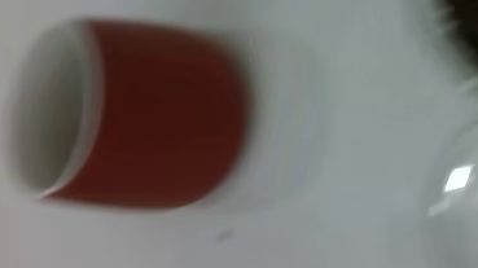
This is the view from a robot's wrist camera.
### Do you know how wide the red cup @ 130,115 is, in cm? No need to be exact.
11 cm.

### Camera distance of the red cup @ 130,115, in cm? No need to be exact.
34 cm.

